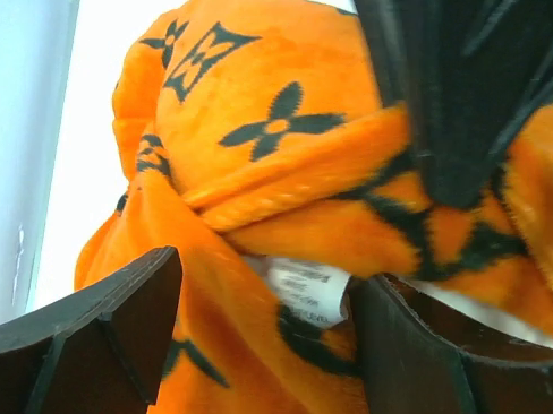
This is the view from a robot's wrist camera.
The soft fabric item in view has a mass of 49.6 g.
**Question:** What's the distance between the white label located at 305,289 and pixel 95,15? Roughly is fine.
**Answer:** 28 in

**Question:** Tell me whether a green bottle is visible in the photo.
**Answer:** No, there isn't one.

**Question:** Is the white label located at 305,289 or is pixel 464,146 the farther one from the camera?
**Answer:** the white label located at 305,289

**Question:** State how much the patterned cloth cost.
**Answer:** Can't tell from the photo.

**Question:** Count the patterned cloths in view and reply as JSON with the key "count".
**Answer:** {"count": 1}

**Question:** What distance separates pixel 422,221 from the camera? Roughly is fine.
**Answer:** 4 in

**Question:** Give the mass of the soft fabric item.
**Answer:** 49.6 g

